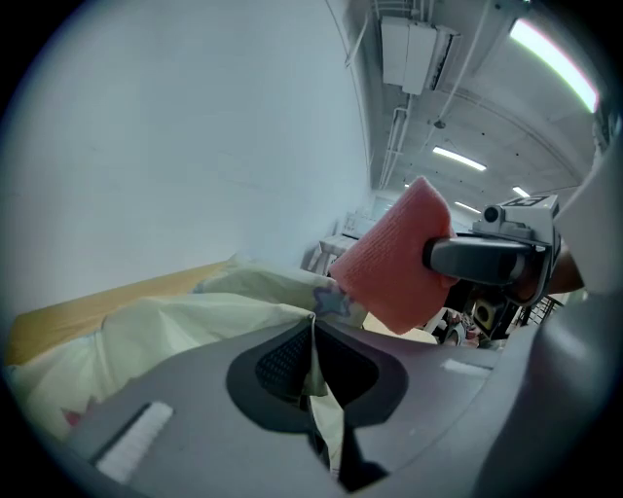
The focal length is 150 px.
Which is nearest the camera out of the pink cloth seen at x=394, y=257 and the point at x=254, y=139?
the pink cloth seen at x=394, y=257

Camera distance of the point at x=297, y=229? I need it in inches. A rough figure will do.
32 in

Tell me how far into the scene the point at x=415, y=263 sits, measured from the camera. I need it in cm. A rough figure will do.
10 cm

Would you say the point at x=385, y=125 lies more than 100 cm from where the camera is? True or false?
true

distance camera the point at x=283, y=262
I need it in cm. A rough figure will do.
77 cm

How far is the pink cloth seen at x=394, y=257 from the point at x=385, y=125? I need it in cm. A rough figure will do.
372 cm

